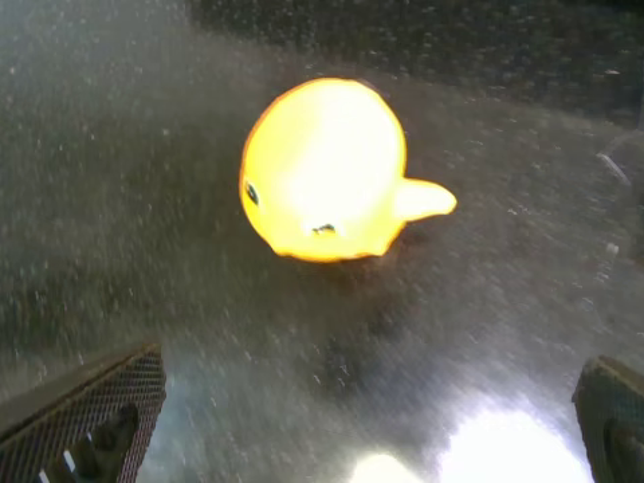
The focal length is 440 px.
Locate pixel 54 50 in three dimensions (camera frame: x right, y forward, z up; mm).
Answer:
(-204, 343, 146)

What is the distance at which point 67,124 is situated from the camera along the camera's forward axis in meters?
0.33

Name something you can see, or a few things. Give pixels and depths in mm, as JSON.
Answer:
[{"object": "desk", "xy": [61, 201], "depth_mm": 315}]

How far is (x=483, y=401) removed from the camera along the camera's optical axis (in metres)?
0.25

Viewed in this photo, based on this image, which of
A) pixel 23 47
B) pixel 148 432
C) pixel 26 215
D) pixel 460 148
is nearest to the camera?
pixel 148 432

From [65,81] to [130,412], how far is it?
1.078ft

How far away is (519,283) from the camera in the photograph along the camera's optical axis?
26.4 cm

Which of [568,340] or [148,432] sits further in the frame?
[568,340]

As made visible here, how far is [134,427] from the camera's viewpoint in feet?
0.30

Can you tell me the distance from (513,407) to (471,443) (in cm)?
3.3

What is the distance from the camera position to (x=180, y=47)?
0.33 m

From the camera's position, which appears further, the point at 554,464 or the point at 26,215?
the point at 26,215

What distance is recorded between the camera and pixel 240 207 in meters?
0.30

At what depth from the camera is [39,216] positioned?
31.5 cm

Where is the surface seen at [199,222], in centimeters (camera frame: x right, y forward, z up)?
(-8.2, 29.8, 1.3)

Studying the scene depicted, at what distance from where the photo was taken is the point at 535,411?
0.809ft

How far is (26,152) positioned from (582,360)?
403 mm

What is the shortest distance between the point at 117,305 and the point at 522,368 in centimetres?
26.0
